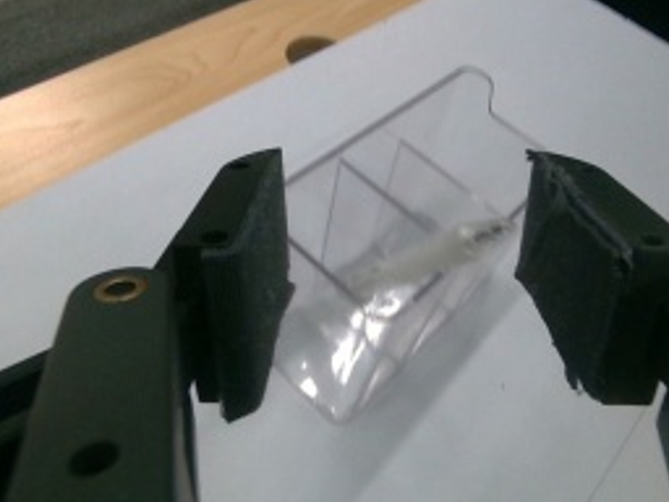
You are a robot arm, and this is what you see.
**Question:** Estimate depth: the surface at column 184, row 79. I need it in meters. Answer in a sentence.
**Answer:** In this image, the depth of the surface at column 184, row 79 is roughly 0.400 m.

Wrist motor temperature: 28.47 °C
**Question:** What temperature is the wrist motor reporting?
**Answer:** The wrist motor is reporting 28.47 °C.

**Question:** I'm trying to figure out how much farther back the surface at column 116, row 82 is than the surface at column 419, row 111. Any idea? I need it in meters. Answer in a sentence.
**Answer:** How much farther the surface at column 116, row 82 is than the surface at column 419, row 111 from the camera: 0.151 m.

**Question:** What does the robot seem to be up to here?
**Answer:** Possibly picking up a clear divided container

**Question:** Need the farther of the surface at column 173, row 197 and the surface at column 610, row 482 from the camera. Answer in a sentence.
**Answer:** Between the surface at column 173, row 197 and the surface at column 610, row 482, the greater distance from the camera belongs to the surface at column 173, row 197.

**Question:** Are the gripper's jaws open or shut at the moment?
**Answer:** The gripper is open.

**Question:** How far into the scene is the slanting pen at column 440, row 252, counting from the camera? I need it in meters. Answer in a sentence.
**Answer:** In camera coordinates, the slanting pen at column 440, row 252 has a depth of 0.187 m.

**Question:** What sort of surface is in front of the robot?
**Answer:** A plain white surface

